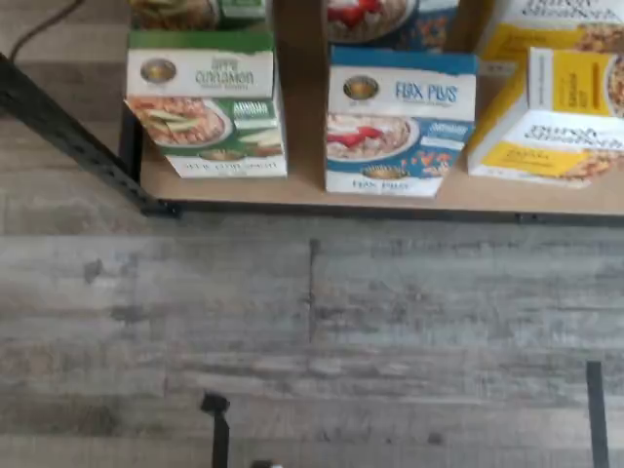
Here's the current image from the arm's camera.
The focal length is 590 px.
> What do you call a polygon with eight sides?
A polygon with eight sides is called an octagon.
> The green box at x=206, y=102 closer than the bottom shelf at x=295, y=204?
Yes.
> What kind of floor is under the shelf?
Grey wood-look flooring
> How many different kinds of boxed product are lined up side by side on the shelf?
There are three different kinds.
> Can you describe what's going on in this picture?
The camera looks down at a low shelf with a dark metal frame, stocked with boxes of food in green, blue and yellow packaging. Below the shelf is a stretch of empty, worn-looking wooden floor. Parts of dark gripper fingers show at the lower edge.
